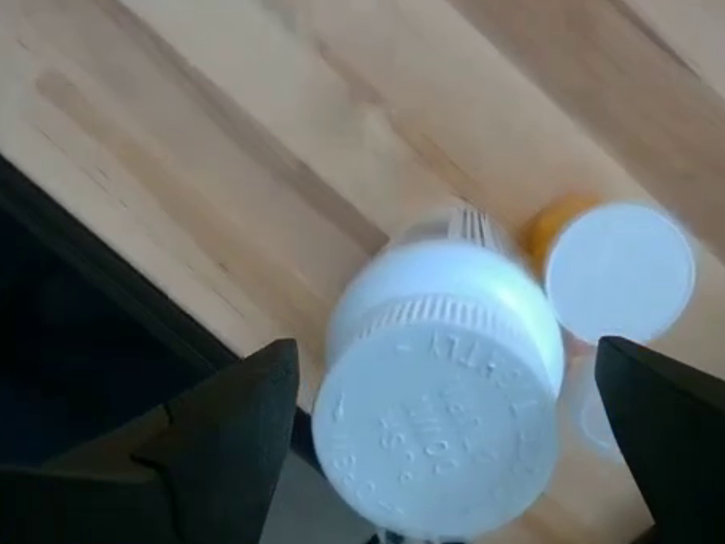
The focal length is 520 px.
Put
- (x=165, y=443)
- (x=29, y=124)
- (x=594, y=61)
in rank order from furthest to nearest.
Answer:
(x=29, y=124) → (x=594, y=61) → (x=165, y=443)

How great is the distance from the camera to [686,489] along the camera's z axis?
2.92 inches

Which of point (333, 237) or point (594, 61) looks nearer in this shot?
point (594, 61)

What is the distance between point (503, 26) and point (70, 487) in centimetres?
20.4

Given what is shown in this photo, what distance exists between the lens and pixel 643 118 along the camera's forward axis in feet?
0.631

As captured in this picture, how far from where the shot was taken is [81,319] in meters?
0.274

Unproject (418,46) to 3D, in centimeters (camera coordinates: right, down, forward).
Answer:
(2.2, -9.0, 20.4)

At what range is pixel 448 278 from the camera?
0.120m

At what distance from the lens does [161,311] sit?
257mm

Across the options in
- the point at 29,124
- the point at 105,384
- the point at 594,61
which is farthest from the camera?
the point at 105,384

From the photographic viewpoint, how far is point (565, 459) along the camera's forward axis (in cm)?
23.5

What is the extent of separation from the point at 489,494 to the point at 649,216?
0.095 metres

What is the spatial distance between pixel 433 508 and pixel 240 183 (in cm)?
17.0

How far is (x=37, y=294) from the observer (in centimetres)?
27.6

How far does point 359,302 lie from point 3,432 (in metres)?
0.284

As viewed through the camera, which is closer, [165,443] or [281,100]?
[165,443]

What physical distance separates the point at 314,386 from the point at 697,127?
20.0cm

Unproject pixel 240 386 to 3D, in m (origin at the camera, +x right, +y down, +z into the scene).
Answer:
(-0.019, 0.018, 0.082)

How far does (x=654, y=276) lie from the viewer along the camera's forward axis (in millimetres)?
148

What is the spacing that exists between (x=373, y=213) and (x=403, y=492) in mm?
137

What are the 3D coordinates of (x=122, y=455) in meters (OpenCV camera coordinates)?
(-0.028, 0.021, 0.063)

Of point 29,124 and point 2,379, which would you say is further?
point 2,379

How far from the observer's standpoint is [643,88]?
0.190 m
